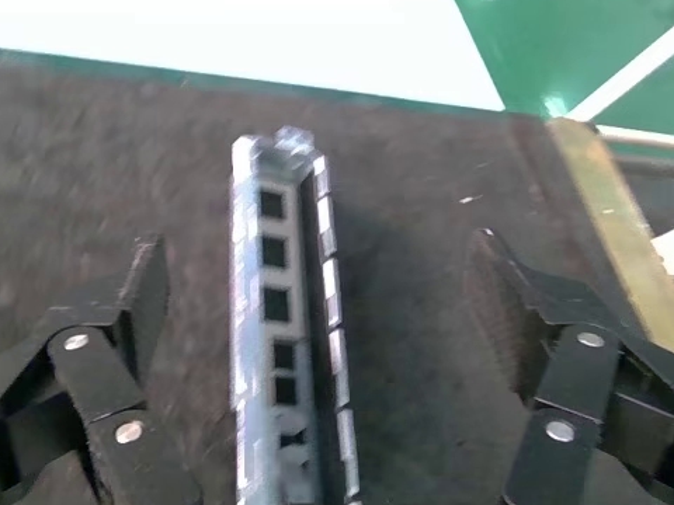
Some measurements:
<question>Tell me whether the point at column 281, row 365 is closer to the camera than the point at column 350, row 216.</question>
<answer>Yes</answer>
<question>Tell me whether the point at column 377, row 292 is closer to the camera than the point at column 252, row 382.</question>
<answer>No</answer>
<question>Tell me whether the point at column 49, row 125 is closer to the camera than the point at column 347, row 310.</question>
<answer>Yes</answer>
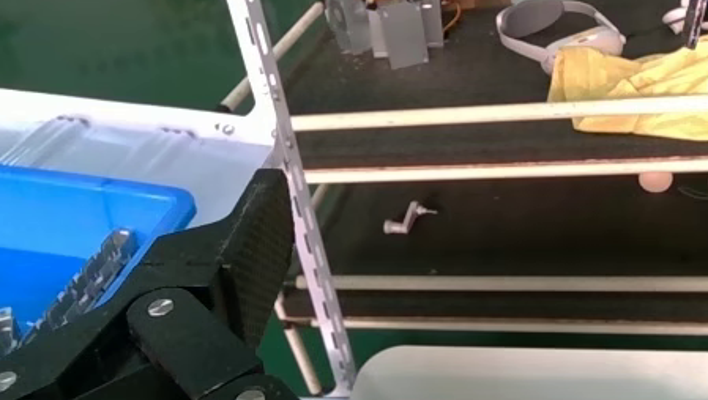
<question>Tell me whether the point at column 95, row 369 is closer to the camera than the point at column 702, row 55.</question>
<answer>Yes</answer>
<question>Tell me whether the point at column 117, row 162 is closer to the camera than the point at column 571, row 150.</question>
<answer>Yes</answer>
<question>Tell me whether the point at column 573, row 151 is closer to the camera than the point at column 385, row 74.</question>
<answer>Yes</answer>
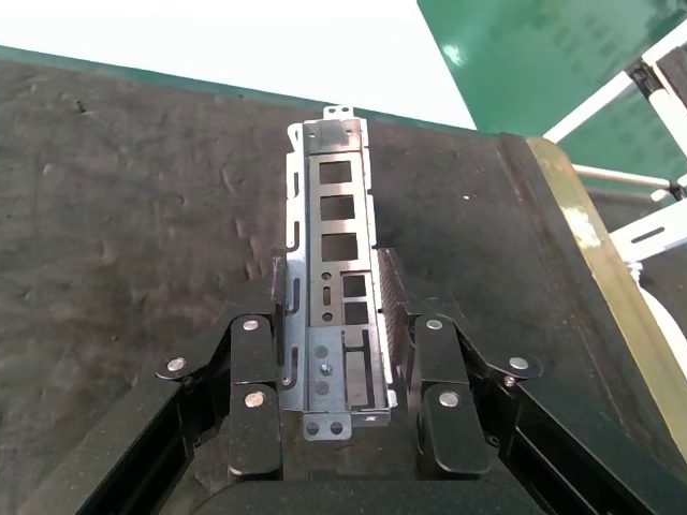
<question>Tell me whether the point at column 558, row 477 is closer to the camera than the point at column 61, row 302.</question>
<answer>Yes</answer>
<question>Tell me whether the point at column 456, row 157 is closer to the camera than the point at column 57, row 482.</question>
<answer>No</answer>
<question>Tell me whether the point at column 219, row 129 is closer to the camera than the point at column 383, row 216.</question>
<answer>Yes</answer>
